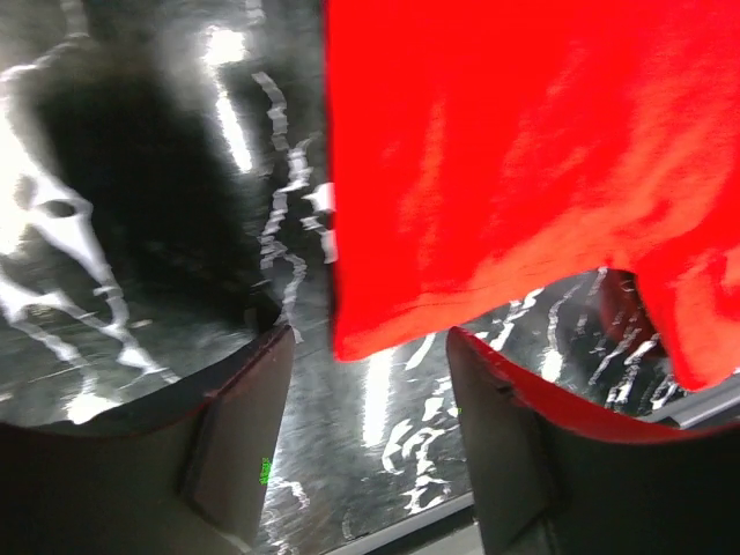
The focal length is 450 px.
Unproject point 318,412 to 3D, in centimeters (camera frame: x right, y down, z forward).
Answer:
(-2.1, 5.2, 17.9)

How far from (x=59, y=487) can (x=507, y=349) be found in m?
0.195

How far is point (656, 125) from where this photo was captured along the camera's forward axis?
0.540ft

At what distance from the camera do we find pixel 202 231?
0.122 m

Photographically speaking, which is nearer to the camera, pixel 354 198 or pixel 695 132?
pixel 354 198

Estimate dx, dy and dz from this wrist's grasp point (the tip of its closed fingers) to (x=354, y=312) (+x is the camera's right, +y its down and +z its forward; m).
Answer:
(-0.004, -0.009, 0.007)

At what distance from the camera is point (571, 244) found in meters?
0.182

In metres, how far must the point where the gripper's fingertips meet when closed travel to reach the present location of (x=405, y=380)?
0.052

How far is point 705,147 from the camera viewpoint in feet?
0.581

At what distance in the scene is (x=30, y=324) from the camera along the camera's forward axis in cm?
11.5

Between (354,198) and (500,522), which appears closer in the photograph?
(500,522)

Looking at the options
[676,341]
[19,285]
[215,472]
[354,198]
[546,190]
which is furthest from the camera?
[676,341]

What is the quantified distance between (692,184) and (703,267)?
49 mm

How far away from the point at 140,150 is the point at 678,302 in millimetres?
241

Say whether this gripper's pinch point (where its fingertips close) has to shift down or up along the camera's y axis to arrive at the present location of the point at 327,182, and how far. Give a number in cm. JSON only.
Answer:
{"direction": "up", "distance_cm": 4.8}

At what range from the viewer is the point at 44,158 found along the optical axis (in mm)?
99

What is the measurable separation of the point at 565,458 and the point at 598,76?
0.446 ft

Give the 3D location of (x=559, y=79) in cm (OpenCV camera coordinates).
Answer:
(6.0, -6.4, 14.2)

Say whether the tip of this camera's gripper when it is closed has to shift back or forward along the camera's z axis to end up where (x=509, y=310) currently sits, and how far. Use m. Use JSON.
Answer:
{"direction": "forward", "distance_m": 0.051}

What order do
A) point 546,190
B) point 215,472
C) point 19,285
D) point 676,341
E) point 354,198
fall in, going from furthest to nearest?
point 676,341, point 546,190, point 354,198, point 19,285, point 215,472

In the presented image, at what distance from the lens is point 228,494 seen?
0.090 metres

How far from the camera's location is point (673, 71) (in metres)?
0.157

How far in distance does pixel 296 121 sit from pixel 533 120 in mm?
78

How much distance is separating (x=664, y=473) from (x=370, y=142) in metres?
0.107

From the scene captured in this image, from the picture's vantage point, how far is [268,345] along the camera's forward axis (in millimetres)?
124

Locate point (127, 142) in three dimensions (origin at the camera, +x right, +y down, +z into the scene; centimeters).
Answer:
(-5.7, -3.2, 10.4)

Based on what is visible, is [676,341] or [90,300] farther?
[676,341]
